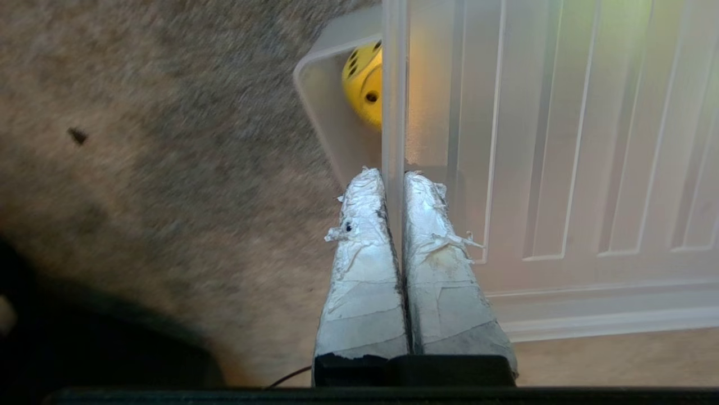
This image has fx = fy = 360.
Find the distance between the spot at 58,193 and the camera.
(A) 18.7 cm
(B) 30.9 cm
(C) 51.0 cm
B
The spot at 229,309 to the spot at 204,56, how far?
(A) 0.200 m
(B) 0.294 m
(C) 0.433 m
B
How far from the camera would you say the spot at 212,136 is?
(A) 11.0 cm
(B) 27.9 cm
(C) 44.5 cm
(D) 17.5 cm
B
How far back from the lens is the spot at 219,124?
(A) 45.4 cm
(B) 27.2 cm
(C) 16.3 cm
B
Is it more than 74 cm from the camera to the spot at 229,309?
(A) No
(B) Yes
A
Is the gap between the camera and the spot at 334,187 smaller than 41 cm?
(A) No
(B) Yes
B
